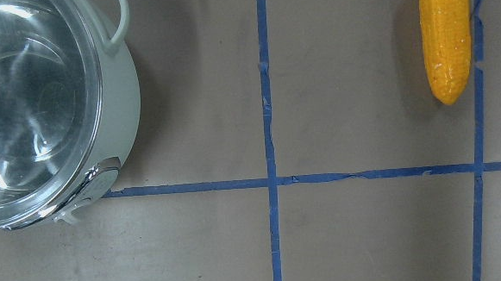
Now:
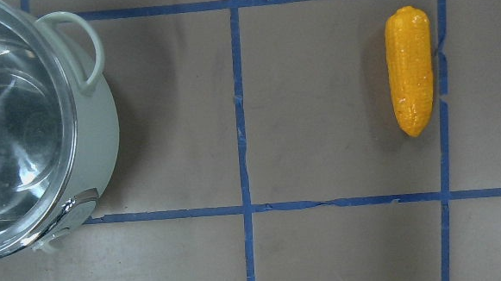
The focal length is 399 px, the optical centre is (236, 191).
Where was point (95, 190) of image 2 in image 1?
[117, 158]
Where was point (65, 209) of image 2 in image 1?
[89, 177]
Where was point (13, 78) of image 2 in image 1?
[29, 43]
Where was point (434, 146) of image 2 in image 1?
[468, 115]
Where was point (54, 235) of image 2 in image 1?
[76, 205]
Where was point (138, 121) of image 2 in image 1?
[159, 90]
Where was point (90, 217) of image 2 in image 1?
[109, 190]
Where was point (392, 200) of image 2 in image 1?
[424, 172]
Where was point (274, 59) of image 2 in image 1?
[302, 24]
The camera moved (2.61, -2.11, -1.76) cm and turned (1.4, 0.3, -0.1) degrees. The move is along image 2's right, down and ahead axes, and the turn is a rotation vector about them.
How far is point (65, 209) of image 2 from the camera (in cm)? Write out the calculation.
Match in image 1: (89, 177)
Lens distortion: small
Corrected for the turn = (89, 177) rotated by (-1.4, -0.3, 0.1) degrees = (87, 186)
Disparity in y = 186 - 209 = -23 px
Pixels from centre = 186 - 191 = -5 px
Depth = (focal length * move down - pixels from centre * move ahead) / disparity = (399 * (-2.11) - (-5) * (-1.76)) / (-23) = (-841.89 - 8.8) / (-23) = -850.69 / (-23) = 37.0 cm
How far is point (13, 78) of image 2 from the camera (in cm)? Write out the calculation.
Match in image 1: (29, 43)
Lens distortion: small
Corrected for the turn = (29, 43) rotated by (-1.4, -0.3, 0.1) degrees = (28, 53)
Disparity in y = 53 - 78 = -25 px
Pixels from centre = 53 - 191 = -138 px
Depth = (focal length * move down - pixels from centre * move ahead) / disparity = (399 * (-2.11) - (-138) * (-1.76)) / (-25) = (-841.89 - 242.88) / (-25) = -1084.77 / (-25) = 43.4 cm
